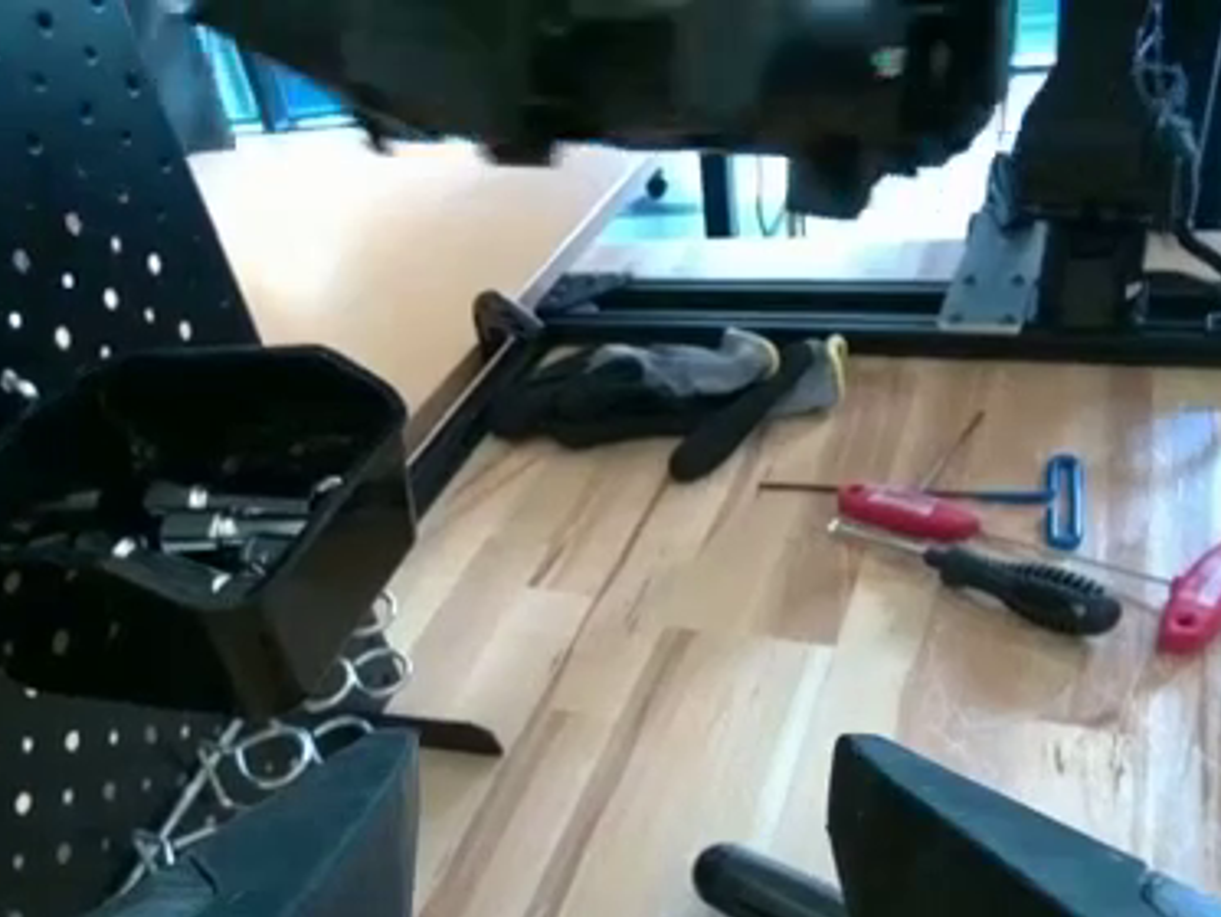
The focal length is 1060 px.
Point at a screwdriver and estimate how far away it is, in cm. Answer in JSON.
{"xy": [1055, 600], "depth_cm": 50.0}
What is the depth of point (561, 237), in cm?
100.0
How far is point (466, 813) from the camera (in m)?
0.499
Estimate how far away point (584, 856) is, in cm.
46.5
